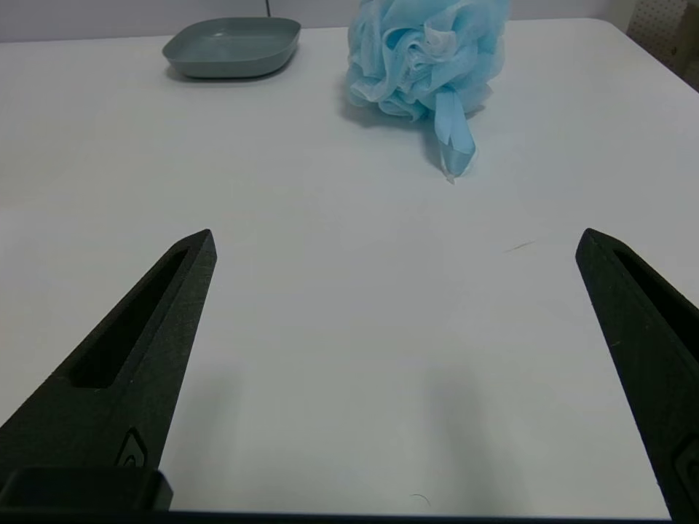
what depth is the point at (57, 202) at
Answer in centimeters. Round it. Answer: 33 cm
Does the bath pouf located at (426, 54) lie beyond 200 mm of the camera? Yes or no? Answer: Yes
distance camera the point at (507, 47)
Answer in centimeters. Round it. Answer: 50 cm
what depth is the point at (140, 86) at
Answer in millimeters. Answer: 470 mm
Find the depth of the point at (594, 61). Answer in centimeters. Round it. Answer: 47 cm
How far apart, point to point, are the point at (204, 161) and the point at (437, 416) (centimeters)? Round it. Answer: 26 cm
